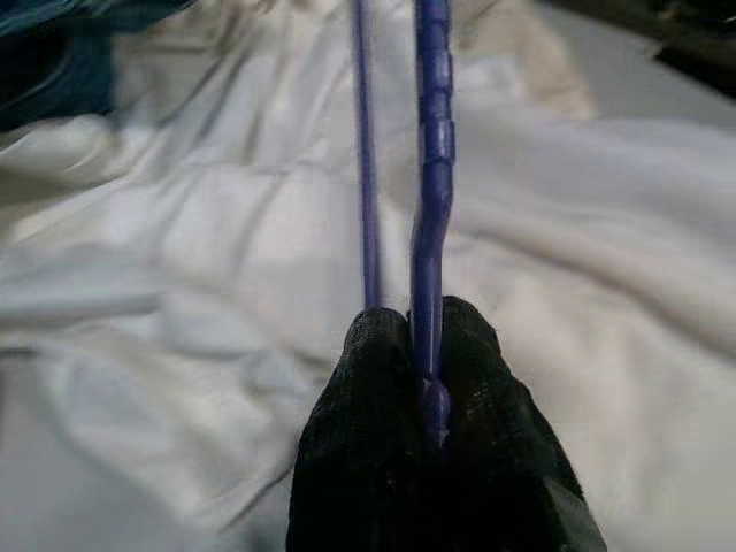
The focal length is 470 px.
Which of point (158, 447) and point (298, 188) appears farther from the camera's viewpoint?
point (298, 188)

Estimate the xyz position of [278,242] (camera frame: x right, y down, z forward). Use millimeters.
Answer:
(-26, -9, 137)

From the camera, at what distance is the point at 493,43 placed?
12.03 inches

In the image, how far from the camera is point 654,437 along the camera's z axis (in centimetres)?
10.4

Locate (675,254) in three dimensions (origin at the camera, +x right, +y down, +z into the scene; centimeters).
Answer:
(8.6, -0.5, 12.9)

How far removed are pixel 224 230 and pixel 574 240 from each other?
105 millimetres

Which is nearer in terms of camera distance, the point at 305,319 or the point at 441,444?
the point at 441,444

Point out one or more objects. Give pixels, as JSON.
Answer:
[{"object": "thin purple hanger", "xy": [431, 173]}]

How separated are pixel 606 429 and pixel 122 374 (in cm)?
11.9

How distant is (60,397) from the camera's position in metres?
0.12

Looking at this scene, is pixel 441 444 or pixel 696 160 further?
pixel 696 160

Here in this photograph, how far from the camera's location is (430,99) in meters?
0.08

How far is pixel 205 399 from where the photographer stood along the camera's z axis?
119mm

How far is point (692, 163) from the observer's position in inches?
5.77

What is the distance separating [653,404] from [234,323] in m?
0.10

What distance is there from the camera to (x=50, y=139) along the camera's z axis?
18.6 centimetres

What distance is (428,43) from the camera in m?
0.08

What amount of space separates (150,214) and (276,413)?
0.10m
